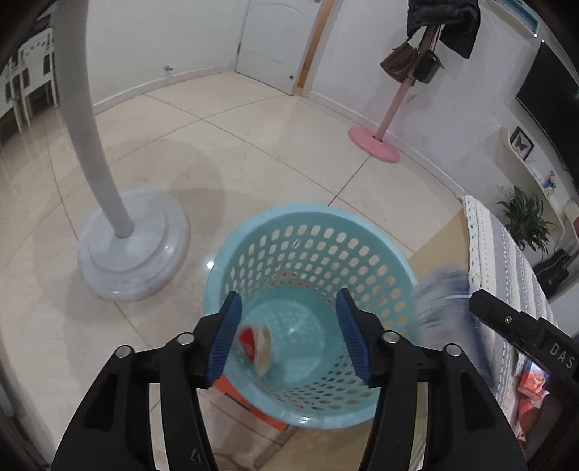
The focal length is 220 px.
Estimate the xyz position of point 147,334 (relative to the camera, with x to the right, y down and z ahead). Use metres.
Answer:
(-0.345, 0.230, 0.422)

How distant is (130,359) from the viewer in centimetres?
5.6

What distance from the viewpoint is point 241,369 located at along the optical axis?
173 mm

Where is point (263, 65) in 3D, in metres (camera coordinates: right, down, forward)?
(-0.220, -1.445, 1.434)

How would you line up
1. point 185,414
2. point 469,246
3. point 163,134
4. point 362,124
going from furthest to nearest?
point 362,124 → point 163,134 → point 469,246 → point 185,414

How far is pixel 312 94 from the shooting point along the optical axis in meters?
1.46

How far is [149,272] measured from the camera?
478mm

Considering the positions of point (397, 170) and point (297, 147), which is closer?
point (297, 147)

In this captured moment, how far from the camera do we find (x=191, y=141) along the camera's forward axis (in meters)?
0.86

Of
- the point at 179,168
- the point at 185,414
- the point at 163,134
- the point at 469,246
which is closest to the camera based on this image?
the point at 185,414

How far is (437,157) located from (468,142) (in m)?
0.28

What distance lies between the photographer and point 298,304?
0.46 m

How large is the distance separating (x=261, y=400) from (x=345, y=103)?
1.74 metres

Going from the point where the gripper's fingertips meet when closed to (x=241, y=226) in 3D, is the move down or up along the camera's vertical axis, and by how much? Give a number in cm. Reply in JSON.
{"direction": "up", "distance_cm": 5.0}

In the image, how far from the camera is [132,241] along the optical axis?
0.50 metres

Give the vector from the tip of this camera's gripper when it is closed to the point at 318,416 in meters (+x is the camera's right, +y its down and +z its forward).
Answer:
(0.026, 0.127, 0.025)

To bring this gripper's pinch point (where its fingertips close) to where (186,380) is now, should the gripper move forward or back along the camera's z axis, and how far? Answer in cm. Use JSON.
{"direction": "back", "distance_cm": 7.6}

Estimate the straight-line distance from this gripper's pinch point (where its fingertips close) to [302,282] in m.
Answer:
0.30

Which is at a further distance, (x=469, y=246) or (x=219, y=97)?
(x=219, y=97)

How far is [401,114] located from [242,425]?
176.1cm

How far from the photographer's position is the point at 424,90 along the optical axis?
39.63 inches

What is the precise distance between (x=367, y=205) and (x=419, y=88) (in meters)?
1.00

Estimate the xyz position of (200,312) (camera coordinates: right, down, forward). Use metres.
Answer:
(-0.220, 0.178, 0.496)

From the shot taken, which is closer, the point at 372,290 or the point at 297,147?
the point at 372,290

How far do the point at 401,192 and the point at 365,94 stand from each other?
807 mm

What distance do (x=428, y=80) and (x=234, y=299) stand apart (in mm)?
1394

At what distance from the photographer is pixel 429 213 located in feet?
3.35
